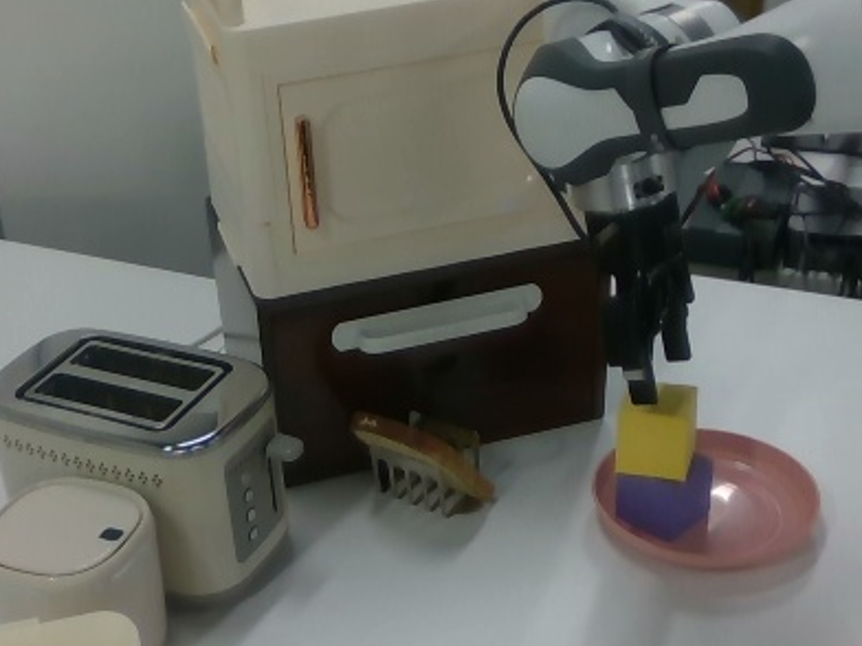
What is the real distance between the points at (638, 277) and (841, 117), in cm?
32.3
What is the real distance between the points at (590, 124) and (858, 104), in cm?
18.9
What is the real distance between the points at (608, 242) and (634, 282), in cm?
3.9
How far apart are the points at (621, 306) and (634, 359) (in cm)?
4.4
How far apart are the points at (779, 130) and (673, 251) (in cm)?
28.8
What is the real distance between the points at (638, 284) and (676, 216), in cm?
6.3
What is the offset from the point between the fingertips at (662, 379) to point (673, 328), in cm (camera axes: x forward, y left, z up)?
2.2, -1.6, 4.5
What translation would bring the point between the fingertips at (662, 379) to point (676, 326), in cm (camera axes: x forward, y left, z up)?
2.0, -1.7, 4.7
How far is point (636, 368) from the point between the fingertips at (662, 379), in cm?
6.7
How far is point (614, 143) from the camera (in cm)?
90.3
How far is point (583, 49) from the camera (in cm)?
92.9
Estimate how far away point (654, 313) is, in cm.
110.2
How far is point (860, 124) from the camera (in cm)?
78.1
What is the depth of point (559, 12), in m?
1.027
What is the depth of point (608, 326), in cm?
108.6
